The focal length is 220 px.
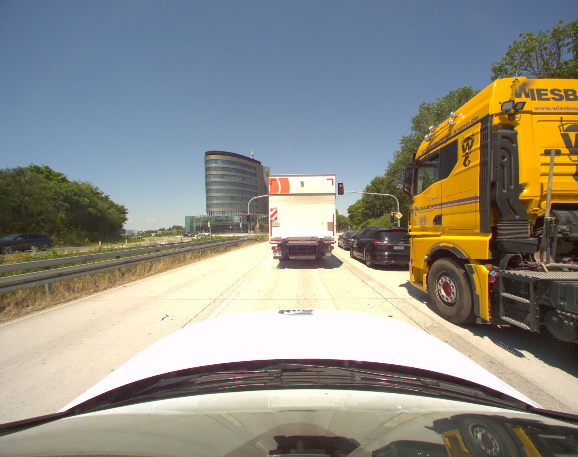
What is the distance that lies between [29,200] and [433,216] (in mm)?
35129

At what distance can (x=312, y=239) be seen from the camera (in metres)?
8.05

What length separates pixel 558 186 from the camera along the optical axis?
2928mm

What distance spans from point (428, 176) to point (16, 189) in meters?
34.5

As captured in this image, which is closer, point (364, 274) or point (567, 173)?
point (567, 173)

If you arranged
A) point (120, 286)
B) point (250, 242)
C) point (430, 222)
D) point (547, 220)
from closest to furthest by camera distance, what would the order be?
1. point (547, 220)
2. point (430, 222)
3. point (120, 286)
4. point (250, 242)

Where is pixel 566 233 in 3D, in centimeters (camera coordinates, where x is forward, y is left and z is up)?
(283, -357, -9)

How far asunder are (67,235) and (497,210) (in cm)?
3811

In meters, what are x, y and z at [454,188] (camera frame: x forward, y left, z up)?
(3.48, -2.60, 0.62)

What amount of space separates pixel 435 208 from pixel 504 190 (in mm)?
1076

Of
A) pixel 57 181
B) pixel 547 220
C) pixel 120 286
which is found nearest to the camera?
pixel 547 220

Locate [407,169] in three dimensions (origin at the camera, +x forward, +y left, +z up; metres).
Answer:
(4.63, -2.45, 1.21)

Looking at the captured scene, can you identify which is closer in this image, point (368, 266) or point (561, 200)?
point (561, 200)

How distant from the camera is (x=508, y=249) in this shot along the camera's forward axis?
292cm

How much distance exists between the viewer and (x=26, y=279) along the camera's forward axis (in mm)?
4507

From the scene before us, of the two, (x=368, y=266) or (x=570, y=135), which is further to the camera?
(x=368, y=266)

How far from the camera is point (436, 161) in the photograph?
3.96 metres

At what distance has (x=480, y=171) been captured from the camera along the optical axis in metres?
3.03

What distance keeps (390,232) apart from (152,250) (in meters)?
9.48

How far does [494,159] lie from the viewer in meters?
2.91

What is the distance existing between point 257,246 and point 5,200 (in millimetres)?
24183

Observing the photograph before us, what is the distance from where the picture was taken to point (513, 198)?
2993mm

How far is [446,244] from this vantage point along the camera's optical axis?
11.9 feet
